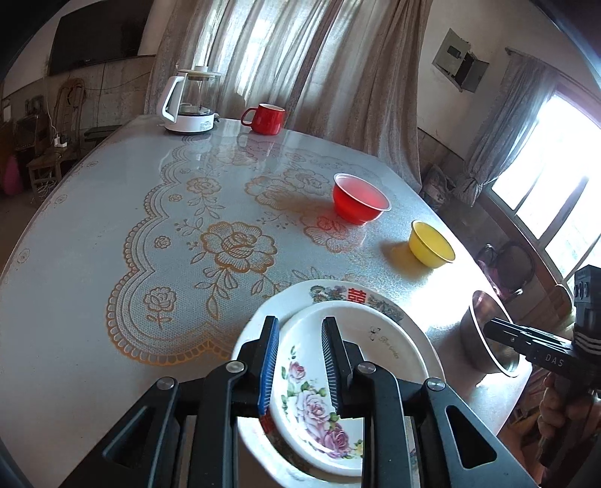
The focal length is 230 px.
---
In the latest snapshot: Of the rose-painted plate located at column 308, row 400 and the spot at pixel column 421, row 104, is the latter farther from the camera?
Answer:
Yep.
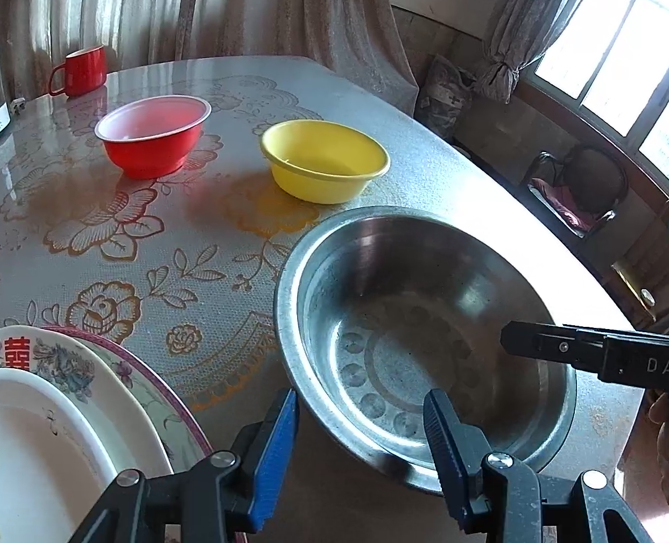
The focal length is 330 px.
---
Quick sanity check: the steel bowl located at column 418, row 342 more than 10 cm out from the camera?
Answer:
Yep.
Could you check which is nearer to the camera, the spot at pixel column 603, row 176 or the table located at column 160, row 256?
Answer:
The table located at column 160, row 256.
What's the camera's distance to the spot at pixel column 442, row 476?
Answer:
7.7 cm.
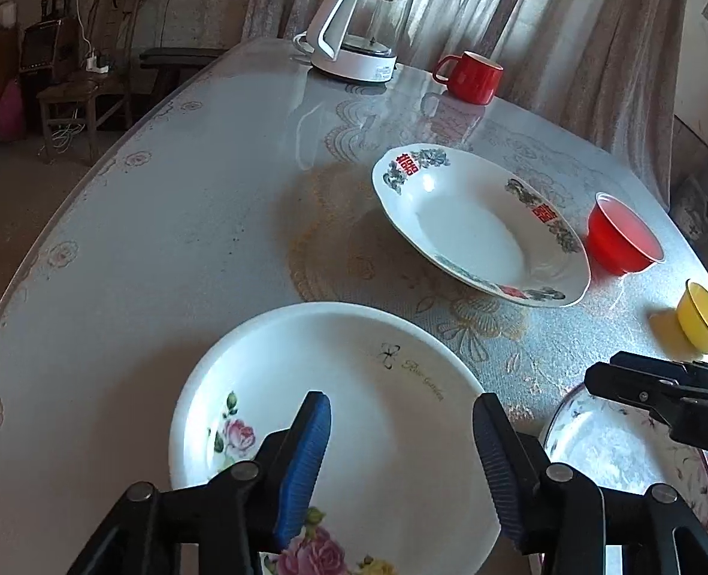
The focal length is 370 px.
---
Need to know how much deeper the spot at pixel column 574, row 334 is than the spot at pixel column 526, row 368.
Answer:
3.5 cm.
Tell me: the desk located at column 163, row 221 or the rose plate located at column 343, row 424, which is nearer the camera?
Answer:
The rose plate.
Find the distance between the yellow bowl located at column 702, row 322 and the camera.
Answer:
28.3 cm.
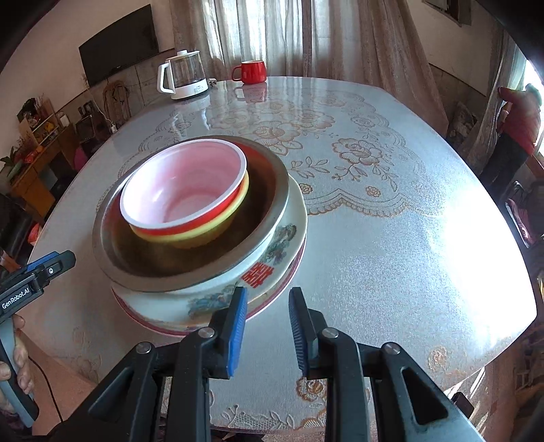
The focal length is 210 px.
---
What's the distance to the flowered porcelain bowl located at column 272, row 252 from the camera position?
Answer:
15.7 cm.
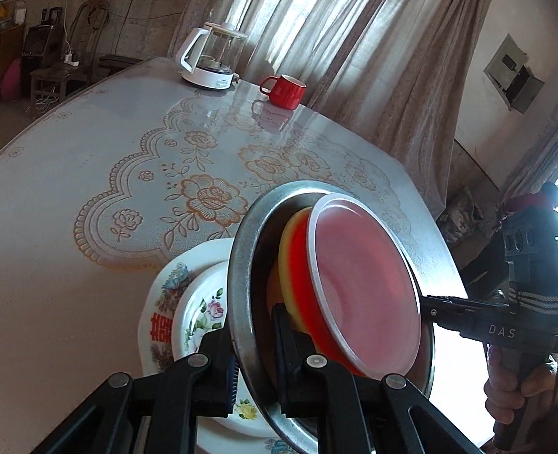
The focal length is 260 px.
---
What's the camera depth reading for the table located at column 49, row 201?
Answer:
20.3 cm.
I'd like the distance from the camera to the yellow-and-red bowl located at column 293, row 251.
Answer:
11.8 cm.
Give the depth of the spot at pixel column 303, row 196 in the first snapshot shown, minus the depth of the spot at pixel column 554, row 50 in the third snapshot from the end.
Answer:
-88.5 cm.
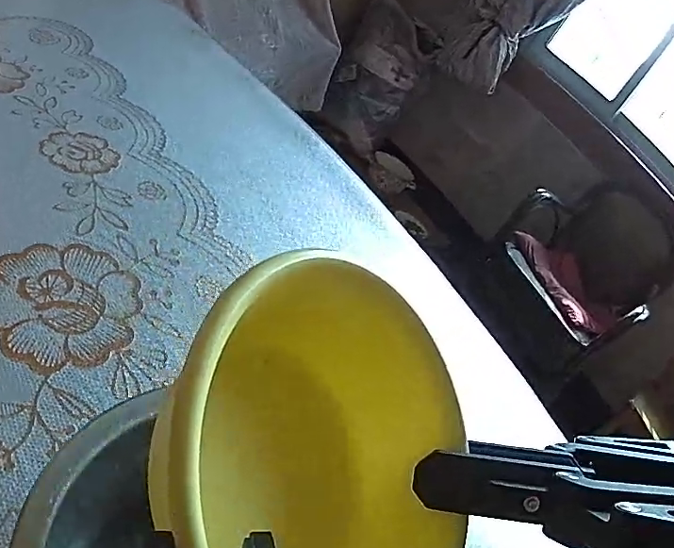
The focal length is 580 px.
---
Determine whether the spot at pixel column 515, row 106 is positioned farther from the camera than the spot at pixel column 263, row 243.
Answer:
Yep.
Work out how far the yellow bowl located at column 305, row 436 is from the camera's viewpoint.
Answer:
18.1 cm.
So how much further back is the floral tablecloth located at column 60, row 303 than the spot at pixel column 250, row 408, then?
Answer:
10.3 cm.
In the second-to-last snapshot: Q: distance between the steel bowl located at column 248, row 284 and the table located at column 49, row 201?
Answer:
26.7 cm.
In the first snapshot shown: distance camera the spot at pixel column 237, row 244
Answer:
27.1 cm.
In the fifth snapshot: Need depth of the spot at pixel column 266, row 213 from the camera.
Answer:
13.4 cm.
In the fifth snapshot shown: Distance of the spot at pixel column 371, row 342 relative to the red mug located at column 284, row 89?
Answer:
67.9 cm.
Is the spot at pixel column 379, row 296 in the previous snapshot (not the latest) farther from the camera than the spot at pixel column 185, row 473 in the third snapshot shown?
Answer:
Yep.
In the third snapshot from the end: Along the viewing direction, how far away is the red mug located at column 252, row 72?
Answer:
55.5 cm.
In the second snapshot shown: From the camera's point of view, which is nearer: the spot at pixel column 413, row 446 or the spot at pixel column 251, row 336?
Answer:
The spot at pixel column 413, row 446.
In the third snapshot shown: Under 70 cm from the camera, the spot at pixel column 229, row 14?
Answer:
Nope.
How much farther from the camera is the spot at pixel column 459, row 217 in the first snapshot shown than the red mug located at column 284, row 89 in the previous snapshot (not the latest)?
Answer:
148.4 cm.
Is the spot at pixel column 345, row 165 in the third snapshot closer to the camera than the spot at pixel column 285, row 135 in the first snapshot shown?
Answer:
Yep.
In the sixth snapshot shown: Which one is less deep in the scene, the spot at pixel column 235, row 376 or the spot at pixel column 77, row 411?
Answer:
The spot at pixel column 235, row 376.
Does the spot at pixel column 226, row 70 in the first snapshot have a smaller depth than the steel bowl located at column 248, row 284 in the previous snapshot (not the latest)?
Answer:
Nope.
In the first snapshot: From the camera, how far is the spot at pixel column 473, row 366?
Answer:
25.3 cm.
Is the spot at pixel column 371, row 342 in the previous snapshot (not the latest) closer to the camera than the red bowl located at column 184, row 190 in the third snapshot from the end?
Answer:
Yep.
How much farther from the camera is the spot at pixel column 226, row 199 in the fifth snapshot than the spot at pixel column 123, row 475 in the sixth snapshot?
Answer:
15.7 cm.
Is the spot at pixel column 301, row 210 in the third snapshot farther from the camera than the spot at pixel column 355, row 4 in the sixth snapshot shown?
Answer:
Nope.
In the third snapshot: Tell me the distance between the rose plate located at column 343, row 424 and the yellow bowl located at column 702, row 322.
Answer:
42.3 cm.
